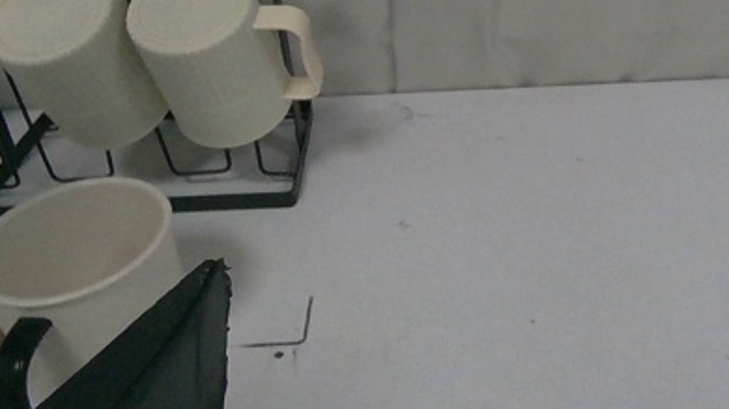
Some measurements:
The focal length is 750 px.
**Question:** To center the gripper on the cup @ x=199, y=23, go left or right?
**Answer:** Left.

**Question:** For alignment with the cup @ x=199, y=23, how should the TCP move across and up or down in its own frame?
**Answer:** Left by 15.0 cm / down by 10.9 cm.

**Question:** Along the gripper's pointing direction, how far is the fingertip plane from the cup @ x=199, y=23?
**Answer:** 31.8 cm.

